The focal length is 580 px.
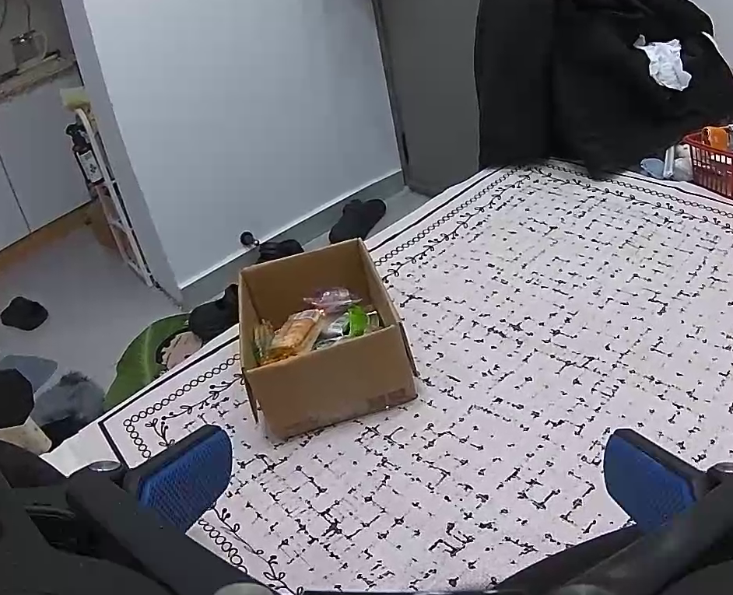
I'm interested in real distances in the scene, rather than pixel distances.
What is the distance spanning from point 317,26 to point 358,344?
4.685 feet

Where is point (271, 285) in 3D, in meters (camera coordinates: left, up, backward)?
(0.113, 0.015, -0.691)

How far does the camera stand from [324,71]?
1.724 metres

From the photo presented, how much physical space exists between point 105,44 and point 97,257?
1057mm

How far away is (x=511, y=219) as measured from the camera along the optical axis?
80.8cm

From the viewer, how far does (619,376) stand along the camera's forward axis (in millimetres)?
516

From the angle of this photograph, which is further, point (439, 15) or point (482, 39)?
point (439, 15)

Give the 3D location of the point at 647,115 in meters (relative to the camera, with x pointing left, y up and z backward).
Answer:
(-0.463, 0.305, -0.854)

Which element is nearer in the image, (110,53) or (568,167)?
(568,167)

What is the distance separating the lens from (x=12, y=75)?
2258 mm

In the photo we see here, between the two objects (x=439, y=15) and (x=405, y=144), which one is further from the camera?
(x=405, y=144)

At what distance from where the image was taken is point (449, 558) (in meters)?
0.399

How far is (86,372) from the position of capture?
1.513 m

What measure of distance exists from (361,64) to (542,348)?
147.5 centimetres

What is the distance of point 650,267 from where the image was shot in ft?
2.118

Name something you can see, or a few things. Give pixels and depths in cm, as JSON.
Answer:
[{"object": "open cardboard box", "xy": [334, 383], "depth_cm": 53.9}]

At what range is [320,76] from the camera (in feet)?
5.639

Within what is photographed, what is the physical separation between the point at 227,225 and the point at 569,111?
44.76 inches
